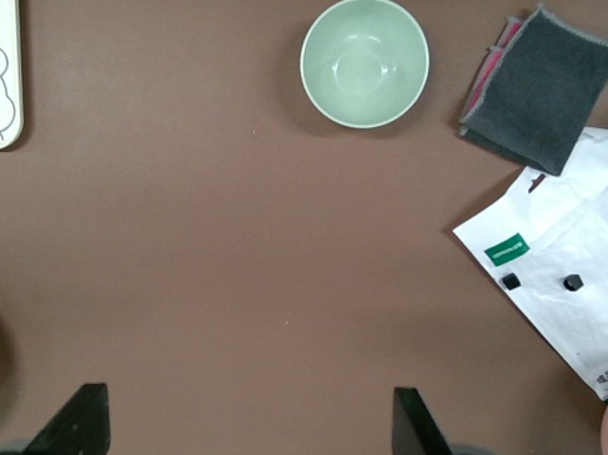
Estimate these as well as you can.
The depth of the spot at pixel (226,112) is 0.516 m.
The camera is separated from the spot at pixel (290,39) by 0.504 m.
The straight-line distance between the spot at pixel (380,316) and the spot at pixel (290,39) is 0.318 m.
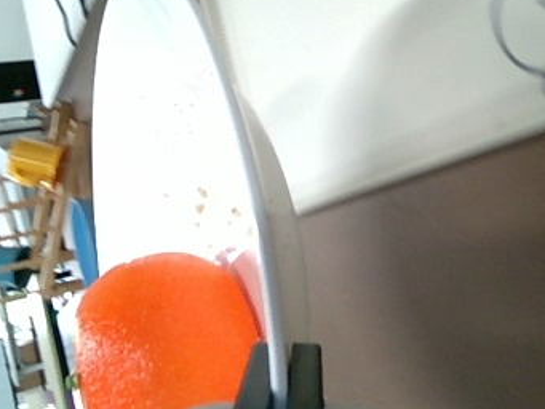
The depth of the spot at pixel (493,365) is 0.280 m.
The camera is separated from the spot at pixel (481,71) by 0.247 m.
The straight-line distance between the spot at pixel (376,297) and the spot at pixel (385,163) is 0.083 m.
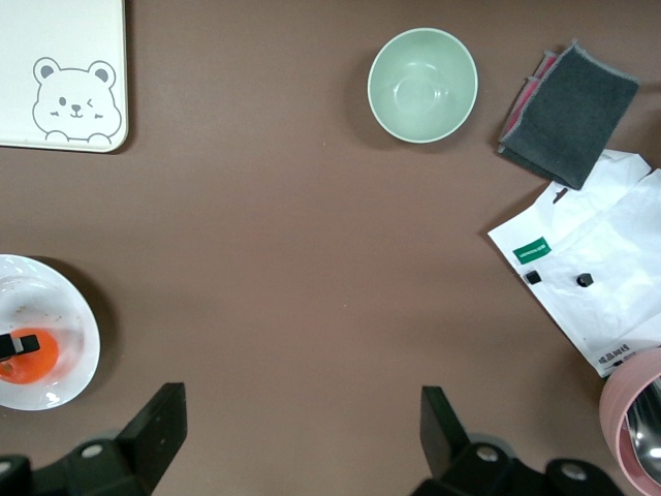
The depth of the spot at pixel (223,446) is 0.601 m.
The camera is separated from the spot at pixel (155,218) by 0.537 m.
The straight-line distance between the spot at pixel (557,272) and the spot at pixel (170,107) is 0.544 m.
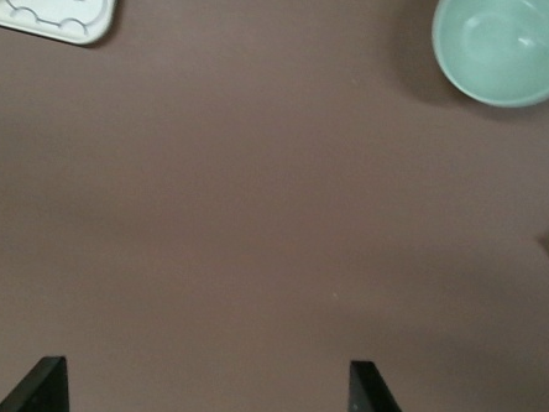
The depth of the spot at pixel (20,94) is 0.502 m.
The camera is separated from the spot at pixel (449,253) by 0.483 m.
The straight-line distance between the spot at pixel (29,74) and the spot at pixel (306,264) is 0.360 m.
